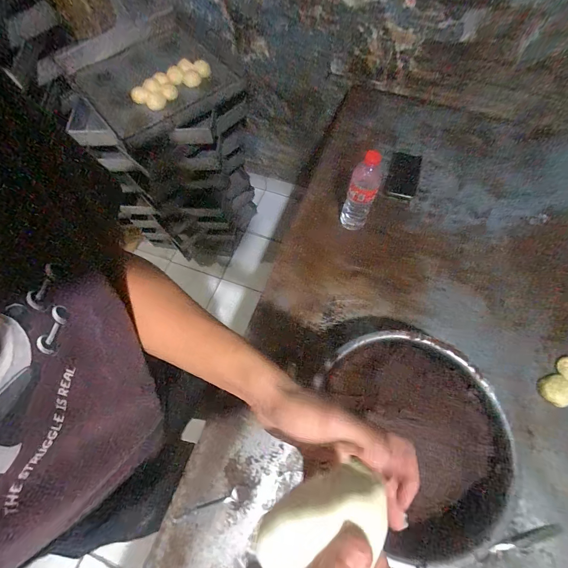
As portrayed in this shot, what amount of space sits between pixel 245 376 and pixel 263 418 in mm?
50

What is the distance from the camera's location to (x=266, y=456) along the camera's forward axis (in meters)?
0.61

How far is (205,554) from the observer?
1.818 feet

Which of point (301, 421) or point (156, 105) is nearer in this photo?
point (301, 421)

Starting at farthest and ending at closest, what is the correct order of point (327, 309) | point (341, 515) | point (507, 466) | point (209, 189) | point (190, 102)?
point (209, 189) → point (190, 102) → point (327, 309) → point (507, 466) → point (341, 515)

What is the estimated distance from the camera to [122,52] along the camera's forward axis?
0.92m

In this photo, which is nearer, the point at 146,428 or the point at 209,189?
the point at 146,428

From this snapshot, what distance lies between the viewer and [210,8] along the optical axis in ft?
3.40

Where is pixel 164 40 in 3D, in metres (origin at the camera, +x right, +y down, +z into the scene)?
(-0.411, -0.841, 1.064)

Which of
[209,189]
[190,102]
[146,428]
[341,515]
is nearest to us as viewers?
[341,515]

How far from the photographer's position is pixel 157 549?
0.56m

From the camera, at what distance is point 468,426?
549 millimetres

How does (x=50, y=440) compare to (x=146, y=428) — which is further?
(x=146, y=428)

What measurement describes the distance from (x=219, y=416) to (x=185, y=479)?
0.12 m

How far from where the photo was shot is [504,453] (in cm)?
51.4

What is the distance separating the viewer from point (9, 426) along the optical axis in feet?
0.71

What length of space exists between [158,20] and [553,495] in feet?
5.48

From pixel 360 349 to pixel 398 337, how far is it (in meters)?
0.08

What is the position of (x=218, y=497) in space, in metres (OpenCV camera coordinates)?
(-0.124, 0.405, 0.584)

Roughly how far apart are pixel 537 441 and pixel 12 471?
0.84m

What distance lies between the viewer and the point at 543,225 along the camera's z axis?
0.78 metres

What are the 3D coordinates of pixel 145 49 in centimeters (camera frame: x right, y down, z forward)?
(-49.1, -83.1, 109.1)

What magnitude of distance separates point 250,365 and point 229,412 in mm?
404
